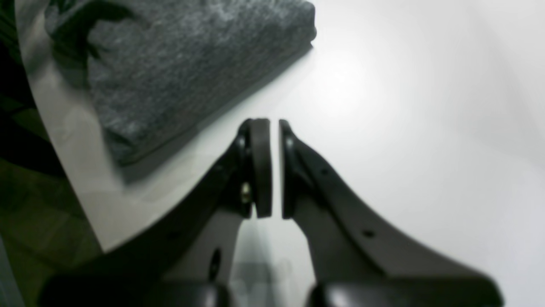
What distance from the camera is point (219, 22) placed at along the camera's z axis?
165mm

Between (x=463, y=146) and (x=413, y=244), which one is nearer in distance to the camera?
(x=413, y=244)

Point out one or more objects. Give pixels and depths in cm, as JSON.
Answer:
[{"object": "dim greenish-brown floor", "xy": [25, 238], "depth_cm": 107.7}, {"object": "soft glare", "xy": [340, 81], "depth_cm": 19.4}]

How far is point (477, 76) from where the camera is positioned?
18.4 centimetres

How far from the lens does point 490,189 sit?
16.1cm

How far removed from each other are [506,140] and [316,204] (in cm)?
18.5

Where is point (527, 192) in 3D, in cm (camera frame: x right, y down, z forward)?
(17.5, 2.7, 15.7)

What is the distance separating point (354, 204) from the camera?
6.7 centimetres

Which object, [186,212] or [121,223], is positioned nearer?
[186,212]

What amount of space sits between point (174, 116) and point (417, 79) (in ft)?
0.64

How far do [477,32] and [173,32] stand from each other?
0.806ft

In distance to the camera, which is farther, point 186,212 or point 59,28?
point 59,28

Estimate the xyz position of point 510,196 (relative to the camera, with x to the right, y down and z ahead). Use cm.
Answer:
(16.3, 2.9, 15.8)

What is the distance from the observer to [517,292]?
0.14 m

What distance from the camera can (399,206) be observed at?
164mm

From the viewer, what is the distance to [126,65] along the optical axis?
16.7 centimetres

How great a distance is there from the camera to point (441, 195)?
16.3 centimetres

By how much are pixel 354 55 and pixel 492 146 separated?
0.12 meters
